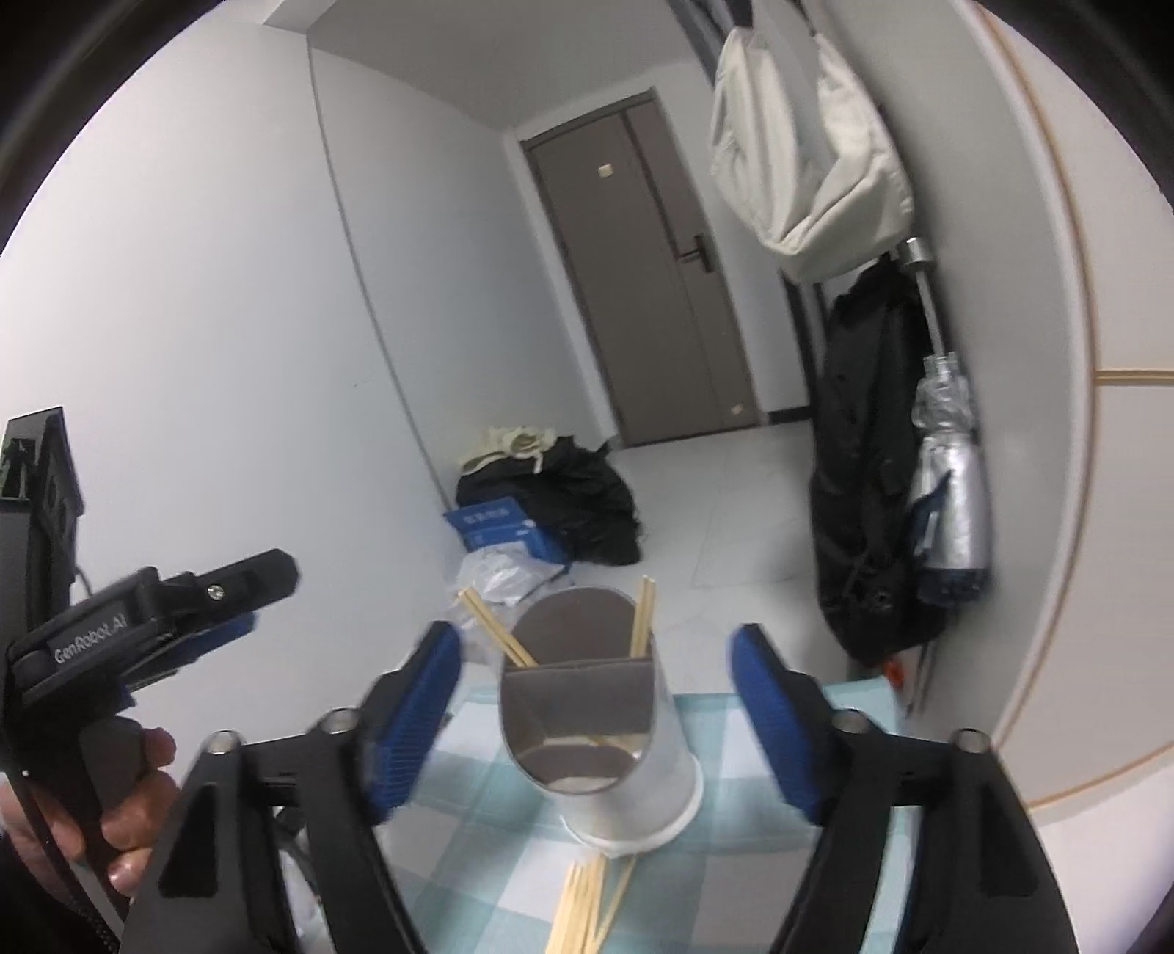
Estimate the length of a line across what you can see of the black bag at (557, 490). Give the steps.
Actual span ≈ 51.8 cm
Edge pixels: (496, 461), (639, 529)
Span in the image = √((639 - 496)² + (529 - 461)²) = 158 px
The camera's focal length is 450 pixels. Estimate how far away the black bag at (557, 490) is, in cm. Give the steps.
Depth = focal length × actual span / span in the image = 450 × 51.8 / 158 = 147.5 cm
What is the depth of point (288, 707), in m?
0.836
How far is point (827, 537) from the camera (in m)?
0.455
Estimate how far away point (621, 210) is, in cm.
207.6
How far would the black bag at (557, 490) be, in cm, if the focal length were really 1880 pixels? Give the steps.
Depth = focal length × actual span / span in the image = 1880 × 51.8 / 158 = 616.4 cm
